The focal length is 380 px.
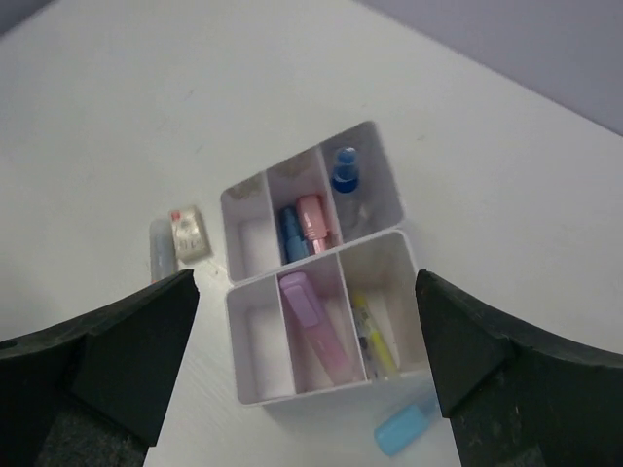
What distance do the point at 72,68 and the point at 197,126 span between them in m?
0.213

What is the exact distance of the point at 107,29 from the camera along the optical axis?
54.1 cm

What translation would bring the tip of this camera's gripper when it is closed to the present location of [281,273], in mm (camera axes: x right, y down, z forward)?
(-24, 15, 152)

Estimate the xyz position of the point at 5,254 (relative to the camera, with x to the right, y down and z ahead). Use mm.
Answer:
(-347, 26, 416)

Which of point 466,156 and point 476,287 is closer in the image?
point 476,287

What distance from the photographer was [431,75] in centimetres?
48.8

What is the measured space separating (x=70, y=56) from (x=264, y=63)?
10.76 inches

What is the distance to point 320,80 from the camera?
0.491 meters

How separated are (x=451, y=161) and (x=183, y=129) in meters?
0.324

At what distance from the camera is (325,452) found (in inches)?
13.14

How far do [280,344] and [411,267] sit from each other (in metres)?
0.171

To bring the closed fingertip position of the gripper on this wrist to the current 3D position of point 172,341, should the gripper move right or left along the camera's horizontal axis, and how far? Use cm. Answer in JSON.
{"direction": "left", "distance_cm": 4.3}

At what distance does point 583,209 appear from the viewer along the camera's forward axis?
411mm

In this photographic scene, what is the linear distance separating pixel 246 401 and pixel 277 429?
5.7 centimetres

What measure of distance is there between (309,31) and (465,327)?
524mm

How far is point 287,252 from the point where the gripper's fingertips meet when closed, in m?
0.236

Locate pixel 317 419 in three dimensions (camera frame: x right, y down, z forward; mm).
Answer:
(-2, 171, 344)

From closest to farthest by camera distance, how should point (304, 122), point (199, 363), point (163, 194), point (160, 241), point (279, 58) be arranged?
point (199, 363) → point (160, 241) → point (163, 194) → point (304, 122) → point (279, 58)

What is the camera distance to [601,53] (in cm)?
39.8

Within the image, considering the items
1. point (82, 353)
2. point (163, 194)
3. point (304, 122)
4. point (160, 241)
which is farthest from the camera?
point (304, 122)

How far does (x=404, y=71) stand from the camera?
49.1cm

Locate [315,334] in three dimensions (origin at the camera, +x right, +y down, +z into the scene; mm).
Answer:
(-3, 84, 310)

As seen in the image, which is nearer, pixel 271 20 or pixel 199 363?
pixel 199 363

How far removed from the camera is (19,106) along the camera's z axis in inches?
19.43

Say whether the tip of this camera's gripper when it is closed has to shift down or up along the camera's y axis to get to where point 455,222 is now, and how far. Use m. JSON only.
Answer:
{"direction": "up", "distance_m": 0.028}

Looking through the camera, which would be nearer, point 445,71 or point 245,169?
point 245,169

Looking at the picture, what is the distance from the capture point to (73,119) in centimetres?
48.2
